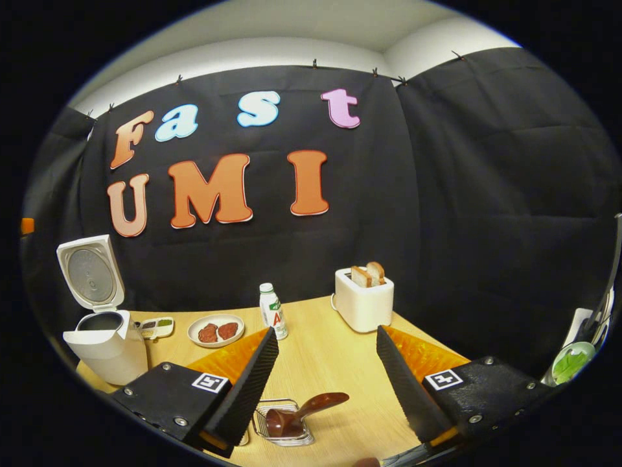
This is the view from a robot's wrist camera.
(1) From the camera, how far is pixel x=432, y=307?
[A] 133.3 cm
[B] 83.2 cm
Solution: B
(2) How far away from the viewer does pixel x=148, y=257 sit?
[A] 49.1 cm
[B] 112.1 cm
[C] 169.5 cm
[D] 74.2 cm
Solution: D
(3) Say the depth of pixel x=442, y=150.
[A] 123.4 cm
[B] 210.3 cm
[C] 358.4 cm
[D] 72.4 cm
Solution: D
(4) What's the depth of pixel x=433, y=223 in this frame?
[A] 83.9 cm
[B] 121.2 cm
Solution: A
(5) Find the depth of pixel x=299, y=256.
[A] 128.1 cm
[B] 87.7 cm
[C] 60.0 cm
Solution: B
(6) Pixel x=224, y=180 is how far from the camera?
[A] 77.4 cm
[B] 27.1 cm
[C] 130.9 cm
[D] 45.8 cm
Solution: A
